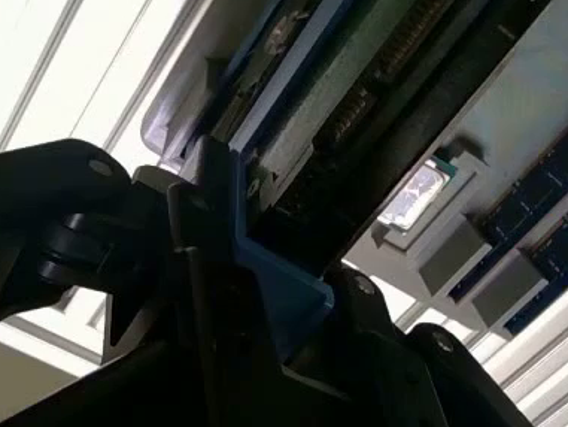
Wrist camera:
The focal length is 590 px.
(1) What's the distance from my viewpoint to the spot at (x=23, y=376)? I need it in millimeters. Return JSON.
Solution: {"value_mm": 305}
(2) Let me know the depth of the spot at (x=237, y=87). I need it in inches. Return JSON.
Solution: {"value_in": 8}
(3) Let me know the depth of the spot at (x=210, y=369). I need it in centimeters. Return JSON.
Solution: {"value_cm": 7}
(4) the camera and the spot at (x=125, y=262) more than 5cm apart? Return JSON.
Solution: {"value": true}
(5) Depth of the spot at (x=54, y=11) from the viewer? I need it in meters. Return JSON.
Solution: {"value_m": 0.22}
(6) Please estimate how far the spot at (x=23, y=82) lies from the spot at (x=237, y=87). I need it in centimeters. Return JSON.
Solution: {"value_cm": 10}
